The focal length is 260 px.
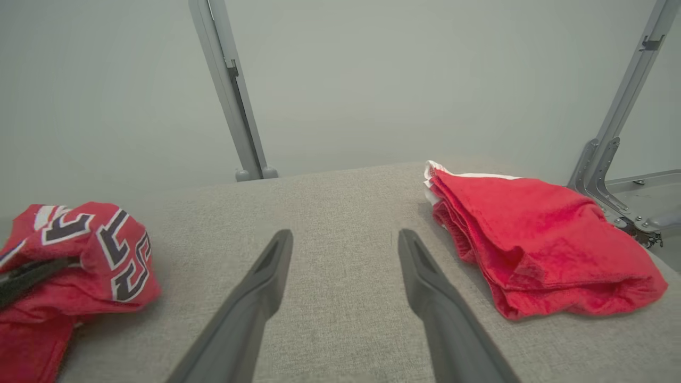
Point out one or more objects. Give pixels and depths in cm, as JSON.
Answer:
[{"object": "folded red garment", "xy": [537, 245], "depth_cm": 19.2}]

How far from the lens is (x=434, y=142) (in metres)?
0.721

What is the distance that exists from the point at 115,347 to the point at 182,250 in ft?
0.332

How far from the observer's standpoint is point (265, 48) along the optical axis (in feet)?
1.834

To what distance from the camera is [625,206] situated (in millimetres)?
750

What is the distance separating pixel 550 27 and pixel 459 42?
21.2 centimetres

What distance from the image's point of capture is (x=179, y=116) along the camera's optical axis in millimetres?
625

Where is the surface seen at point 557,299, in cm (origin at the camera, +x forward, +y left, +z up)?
(17.8, -15.1, -5.9)

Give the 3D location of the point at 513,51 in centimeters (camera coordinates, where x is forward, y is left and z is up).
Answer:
(59.4, -40.4, 37.7)

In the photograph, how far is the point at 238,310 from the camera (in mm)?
69

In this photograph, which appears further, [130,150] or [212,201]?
[130,150]

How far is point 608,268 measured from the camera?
0.599 ft

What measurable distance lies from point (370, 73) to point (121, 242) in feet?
1.947

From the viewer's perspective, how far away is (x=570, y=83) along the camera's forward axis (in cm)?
64.4

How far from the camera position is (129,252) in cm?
17.7

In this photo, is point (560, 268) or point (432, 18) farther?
point (432, 18)

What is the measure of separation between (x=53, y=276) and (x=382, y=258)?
0.231 m
